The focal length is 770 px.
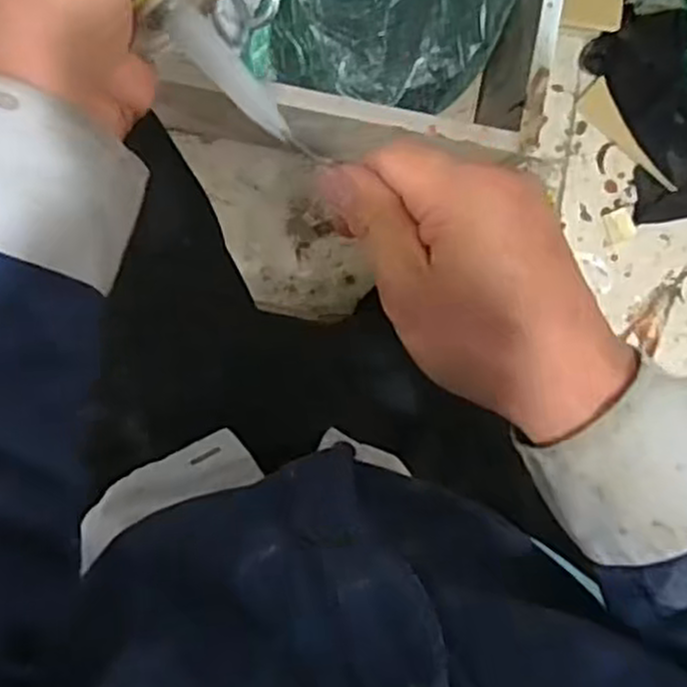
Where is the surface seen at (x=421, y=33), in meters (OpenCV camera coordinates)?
(0.072, -0.296, 0.738)

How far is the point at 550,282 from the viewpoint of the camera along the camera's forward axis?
0.279 metres

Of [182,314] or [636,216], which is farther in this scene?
[636,216]

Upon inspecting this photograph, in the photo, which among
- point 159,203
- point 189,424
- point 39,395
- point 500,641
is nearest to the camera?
point 39,395

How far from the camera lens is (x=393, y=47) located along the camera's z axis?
740 mm

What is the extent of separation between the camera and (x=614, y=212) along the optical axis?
86.1 centimetres

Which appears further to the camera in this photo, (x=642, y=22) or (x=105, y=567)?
(x=642, y=22)

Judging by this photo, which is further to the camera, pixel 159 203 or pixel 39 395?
pixel 159 203

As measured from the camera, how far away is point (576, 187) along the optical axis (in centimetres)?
85.6

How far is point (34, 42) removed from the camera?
0.815 feet

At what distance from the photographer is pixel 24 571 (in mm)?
263

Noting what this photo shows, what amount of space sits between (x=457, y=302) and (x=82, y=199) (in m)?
0.141

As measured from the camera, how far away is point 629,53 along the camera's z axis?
2.764 feet

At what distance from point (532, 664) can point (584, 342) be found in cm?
12.0

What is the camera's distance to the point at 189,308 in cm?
50.4

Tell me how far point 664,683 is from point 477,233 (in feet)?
0.547

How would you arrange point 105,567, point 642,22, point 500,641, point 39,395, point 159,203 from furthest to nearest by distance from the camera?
point 642,22 → point 159,203 → point 105,567 → point 500,641 → point 39,395

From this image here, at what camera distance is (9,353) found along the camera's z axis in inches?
10.17

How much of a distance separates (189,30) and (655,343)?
2.288ft

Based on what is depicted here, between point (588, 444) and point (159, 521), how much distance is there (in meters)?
0.222

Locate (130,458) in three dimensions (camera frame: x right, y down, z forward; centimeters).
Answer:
(-13.1, 7.0, 46.3)

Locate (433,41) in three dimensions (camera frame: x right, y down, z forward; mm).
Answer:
(83, -288, 738)

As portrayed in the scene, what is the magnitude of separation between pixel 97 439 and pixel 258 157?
42.6 centimetres
